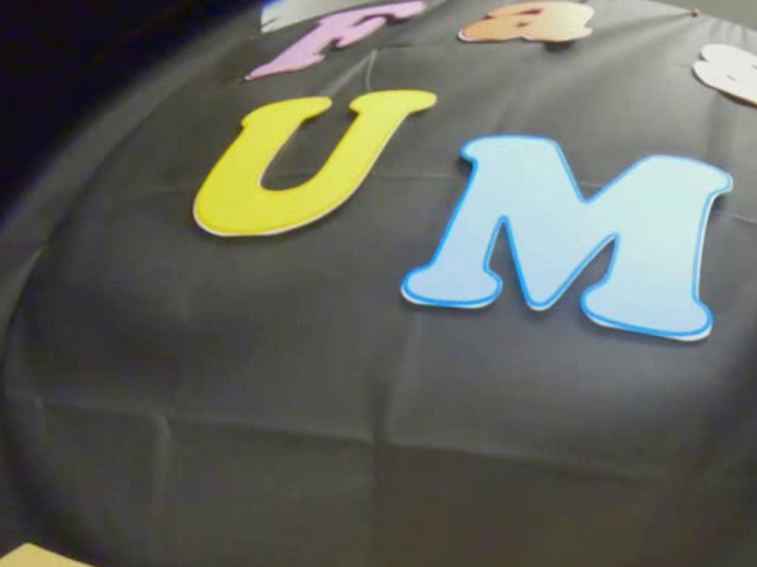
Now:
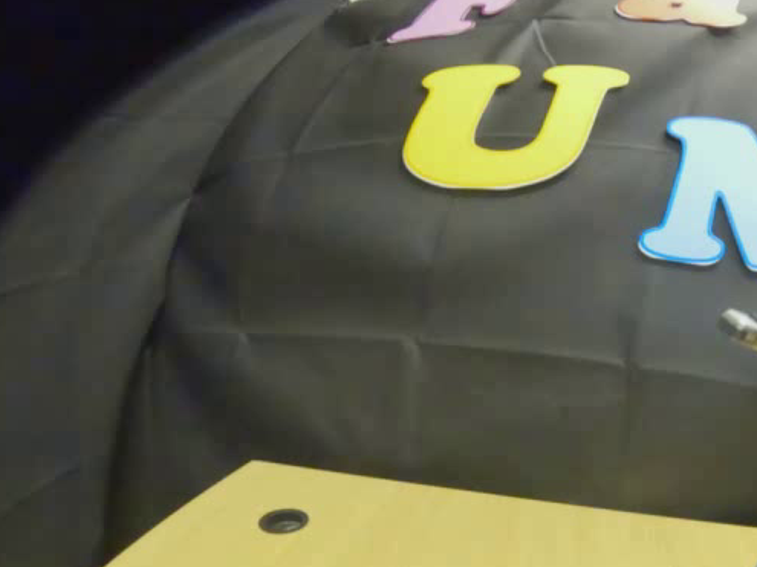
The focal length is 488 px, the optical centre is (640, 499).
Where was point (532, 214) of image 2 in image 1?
[300, 260]
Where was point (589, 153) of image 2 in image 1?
[372, 186]
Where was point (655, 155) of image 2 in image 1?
[443, 182]
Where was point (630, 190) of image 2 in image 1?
[408, 224]
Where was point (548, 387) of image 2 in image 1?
[288, 470]
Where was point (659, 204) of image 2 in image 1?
[434, 237]
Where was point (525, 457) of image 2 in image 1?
[272, 556]
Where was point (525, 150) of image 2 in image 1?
[304, 187]
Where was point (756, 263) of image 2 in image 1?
[539, 300]
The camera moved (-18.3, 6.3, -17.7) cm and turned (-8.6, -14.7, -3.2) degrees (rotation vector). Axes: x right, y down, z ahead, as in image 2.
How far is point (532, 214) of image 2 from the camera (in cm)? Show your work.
In image 1: (300, 260)
Lens distortion: too large to triangulate
Depth by eye ≈ 75.3 cm
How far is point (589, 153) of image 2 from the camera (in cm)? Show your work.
In image 1: (372, 186)
Lens distortion: too large to triangulate
Depth by eye ≈ 71.3 cm
